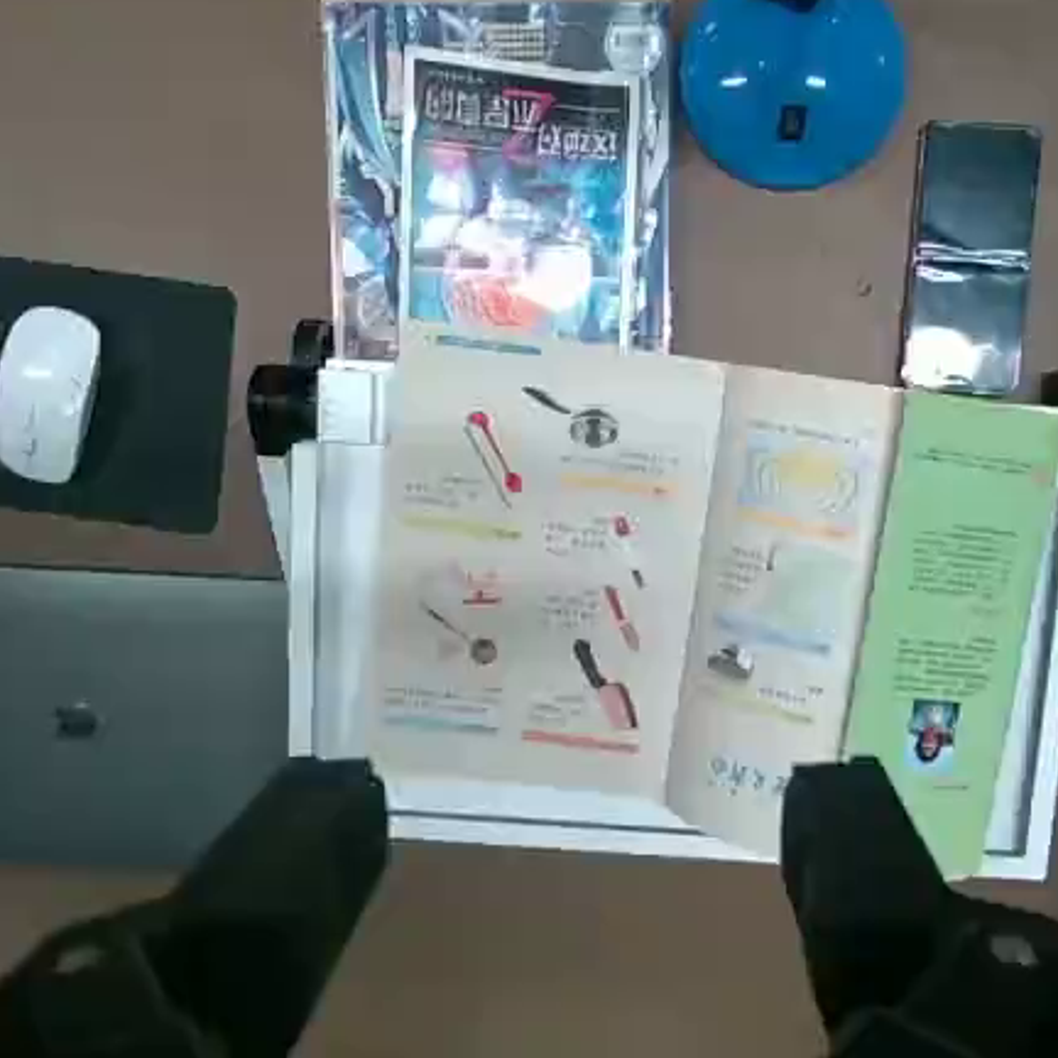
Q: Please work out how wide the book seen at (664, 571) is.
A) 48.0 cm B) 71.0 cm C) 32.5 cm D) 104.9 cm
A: C
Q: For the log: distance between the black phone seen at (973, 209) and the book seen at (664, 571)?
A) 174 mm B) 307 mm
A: B
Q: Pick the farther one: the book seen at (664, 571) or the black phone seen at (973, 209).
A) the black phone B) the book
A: A
